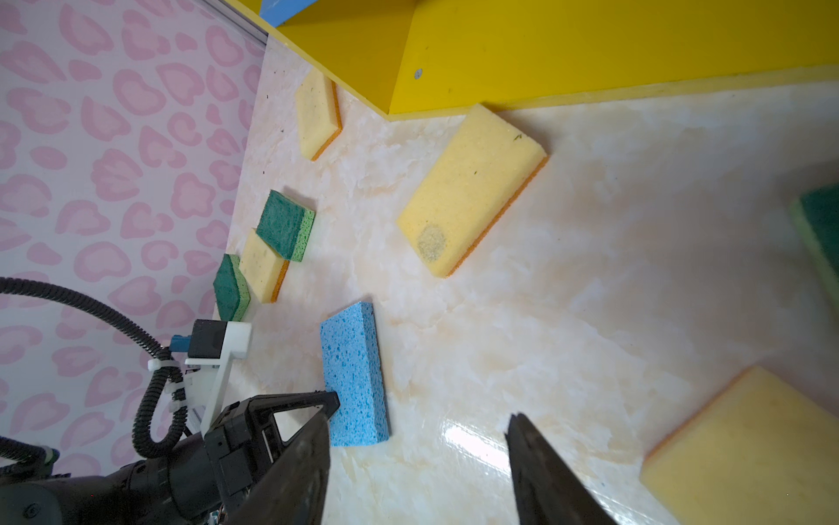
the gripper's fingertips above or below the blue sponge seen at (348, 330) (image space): below
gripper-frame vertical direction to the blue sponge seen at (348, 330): down
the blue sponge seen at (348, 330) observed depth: 29.9 cm
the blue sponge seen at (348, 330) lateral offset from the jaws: 6.7 cm to the left
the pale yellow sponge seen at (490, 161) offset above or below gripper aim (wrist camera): 5.4 cm up
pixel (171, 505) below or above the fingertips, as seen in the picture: below
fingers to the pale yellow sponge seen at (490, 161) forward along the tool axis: 15.9 cm
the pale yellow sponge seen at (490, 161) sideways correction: 5.6 cm to the right
